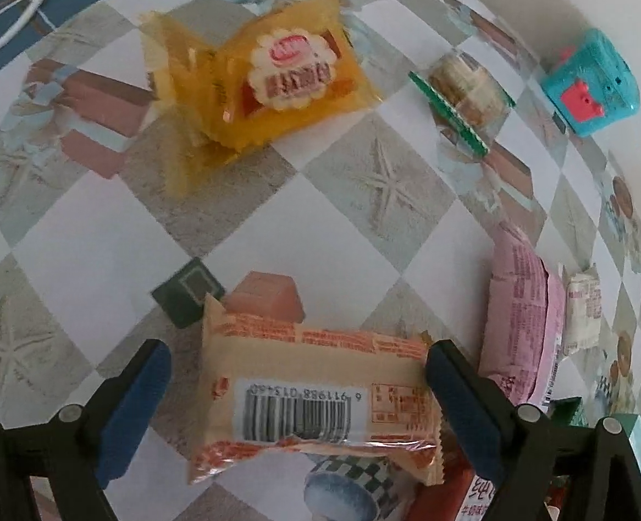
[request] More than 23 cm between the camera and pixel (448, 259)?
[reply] No.
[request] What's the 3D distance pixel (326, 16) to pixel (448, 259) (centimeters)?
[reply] 13.0
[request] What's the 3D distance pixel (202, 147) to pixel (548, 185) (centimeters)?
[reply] 23.9
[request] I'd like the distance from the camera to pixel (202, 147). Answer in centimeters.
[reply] 12.1
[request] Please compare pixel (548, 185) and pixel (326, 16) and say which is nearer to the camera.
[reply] pixel (326, 16)
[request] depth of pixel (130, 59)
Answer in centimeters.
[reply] 13.3
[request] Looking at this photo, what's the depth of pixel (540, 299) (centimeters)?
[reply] 13.5
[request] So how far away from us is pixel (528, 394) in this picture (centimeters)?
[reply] 12.4
